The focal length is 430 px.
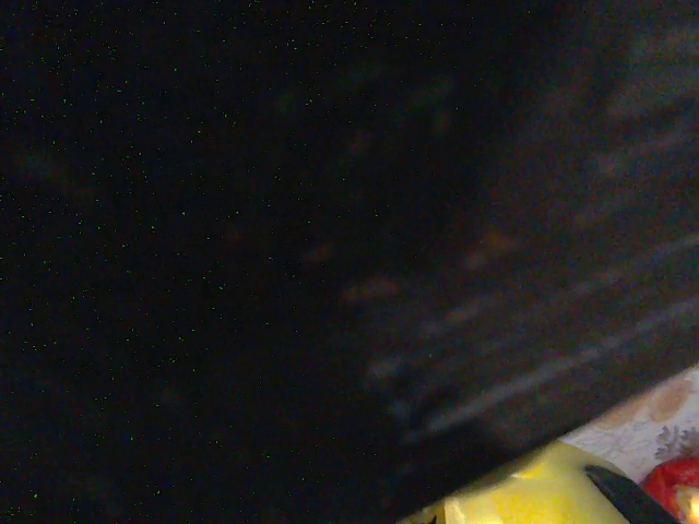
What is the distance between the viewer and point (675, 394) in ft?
0.702

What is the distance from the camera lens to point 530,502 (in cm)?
5.9

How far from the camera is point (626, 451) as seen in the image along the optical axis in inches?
8.63

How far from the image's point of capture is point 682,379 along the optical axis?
8.28 inches

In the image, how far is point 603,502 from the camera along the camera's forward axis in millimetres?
54
